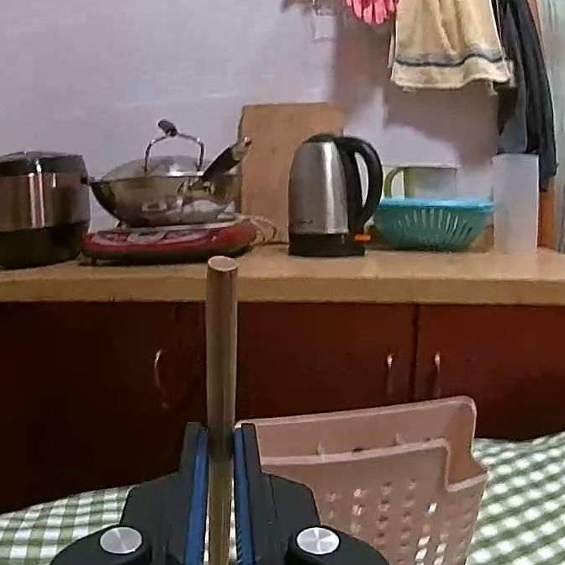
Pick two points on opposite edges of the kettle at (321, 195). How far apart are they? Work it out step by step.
Real span ≈ 17.7 cm
Edge pixels: (287, 195), (381, 195)
Span in pixels = 381 - 287 = 94 px
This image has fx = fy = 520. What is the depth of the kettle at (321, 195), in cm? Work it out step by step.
Depth = focal length × real span / span in pixels = 520 × 17.7 / 94 = 97.9 cm
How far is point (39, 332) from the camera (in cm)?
87.8
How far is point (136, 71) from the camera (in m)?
1.299
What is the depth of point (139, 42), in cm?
128.1
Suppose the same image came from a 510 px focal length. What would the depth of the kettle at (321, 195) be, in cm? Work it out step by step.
Depth = focal length × real span / span in pixels = 510 × 17.7 / 94 = 96.0 cm
